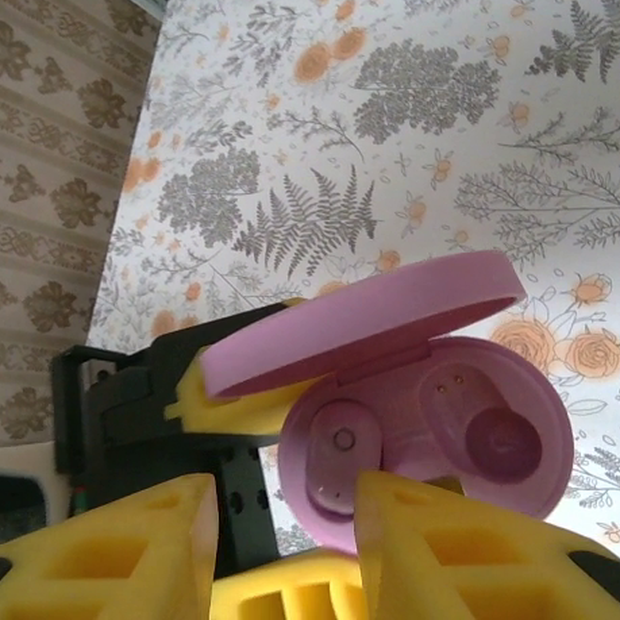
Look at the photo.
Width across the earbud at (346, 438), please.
Probably around 0.015m.
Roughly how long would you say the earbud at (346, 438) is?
My estimate is 0.023m.
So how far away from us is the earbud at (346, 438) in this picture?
About 0.108m.
